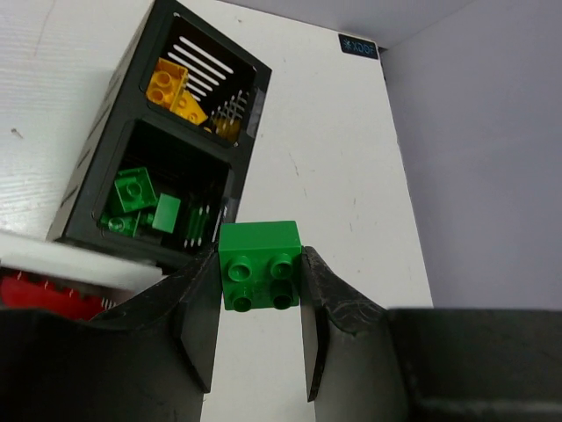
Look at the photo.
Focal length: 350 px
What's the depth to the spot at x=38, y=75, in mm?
307 mm.
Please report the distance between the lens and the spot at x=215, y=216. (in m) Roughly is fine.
0.26 m.
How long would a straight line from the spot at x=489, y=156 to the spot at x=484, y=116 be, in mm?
71 mm.
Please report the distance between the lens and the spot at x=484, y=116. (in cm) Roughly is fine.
59 cm.
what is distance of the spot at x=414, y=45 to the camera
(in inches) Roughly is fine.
26 in.
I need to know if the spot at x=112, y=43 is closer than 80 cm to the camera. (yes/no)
Yes.
